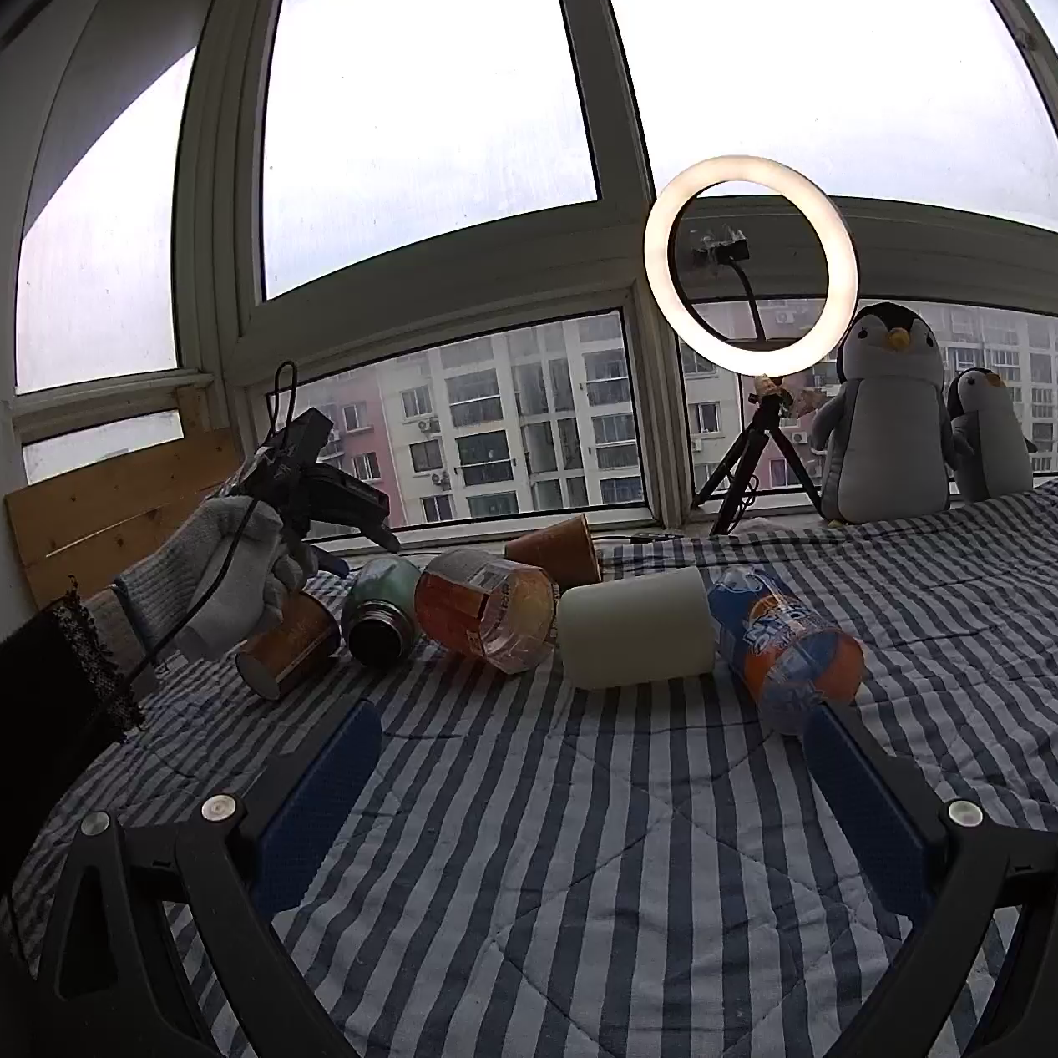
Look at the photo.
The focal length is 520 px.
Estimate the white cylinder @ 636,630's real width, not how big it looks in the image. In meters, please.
About 0.070 m
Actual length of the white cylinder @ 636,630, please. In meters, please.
About 0.099 m
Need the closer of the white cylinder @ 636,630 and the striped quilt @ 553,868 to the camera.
The striped quilt
